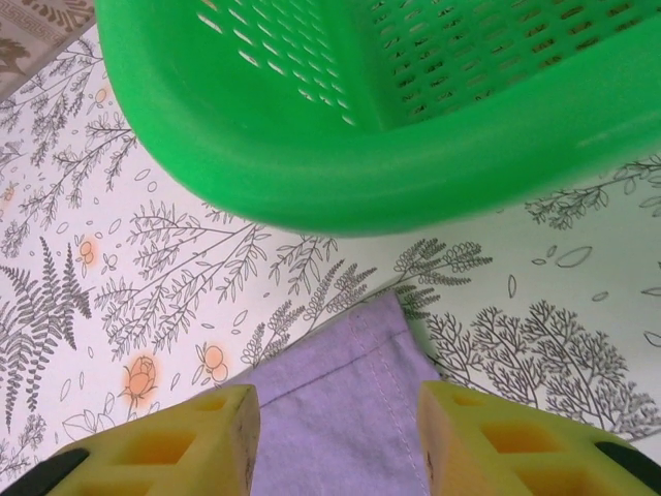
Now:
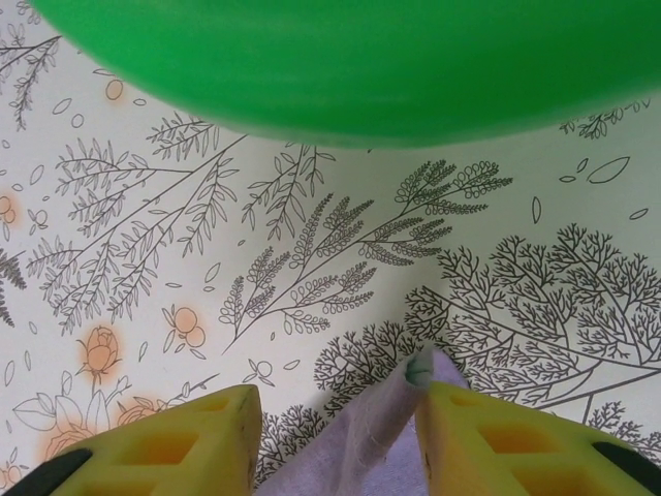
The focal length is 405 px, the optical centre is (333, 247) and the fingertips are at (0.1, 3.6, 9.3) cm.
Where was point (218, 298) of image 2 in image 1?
[242, 340]
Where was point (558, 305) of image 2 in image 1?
[529, 372]
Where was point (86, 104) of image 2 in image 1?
[160, 174]
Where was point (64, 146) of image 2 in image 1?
[139, 205]
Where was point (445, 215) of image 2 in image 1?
[435, 285]
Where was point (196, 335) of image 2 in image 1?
[221, 371]
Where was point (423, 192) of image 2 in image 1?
[418, 264]
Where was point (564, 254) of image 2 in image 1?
[535, 327]
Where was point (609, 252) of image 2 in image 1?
[575, 328]
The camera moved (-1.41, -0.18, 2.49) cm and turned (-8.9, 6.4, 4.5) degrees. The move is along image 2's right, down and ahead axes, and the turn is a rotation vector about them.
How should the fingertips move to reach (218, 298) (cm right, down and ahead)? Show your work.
In image 1: (242, 340)
Lens distortion: small
Corrected for the turn = (242, 340) rotated by (8.9, -6.4, -4.5) degrees = (201, 286)
Disparity in x = 201 - 218 = -17 px
Pixels from centre = 201 - 333 = -132 px
Depth = (focal length * move right - pixels from centre * move ahead) / disparity = (405 * (-1.41) - (-132) * 2.49) / (-17) = (-571.05 - (-328.68)) / (-17) = -242.37 / (-17) = 14.3 cm
Right of the camera = (x - centre x) * depth / focal length = (218 - 333) * 14.3 / 405 = -4.1 cm
Down from the camera = (y - centre y) * depth / focal length = (298 - 247) * 14.3 / 405 = 1.8 cm
From the fingertips = (right, down, depth) - fingertips = (-4.1, 1.8, 14.3) - (0.1, 3.6, 9.3) = (-4.2, -1.8, 5.0) cm
Between the fingers? no
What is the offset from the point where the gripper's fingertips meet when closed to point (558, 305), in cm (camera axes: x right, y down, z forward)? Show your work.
In image 1: (529, 372)
Lens distortion: small
Corrected for the turn = (529, 372) rotated by (8.9, -6.4, -4.5) degrees = (477, 289)
Disparity in x = 477 - 558 = -81 px
Pixels from centre = 477 - 333 = 144 px
Depth = (focal length * move right - pixels from centre * move ahead) / disparity = (405 * (-1.41) - 144 * 2.49) / (-81) = (-571.05 - 358.56) / (-81) = -929.61 / (-81) = 11.5 cm
Right of the camera = (x - centre x) * depth / focal length = (558 - 333) * 11.5 / 405 = 6.4 cm
Down from the camera = (y - centre y) * depth / focal length = (305 - 247) * 11.5 / 405 = 1.6 cm
From the fingertips = (right, down, depth) - fingertips = (6.4, 1.6, 11.5) - (0.1, 3.6, 9.3) = (6.3, -2.0, 2.2) cm
Between the fingers? no
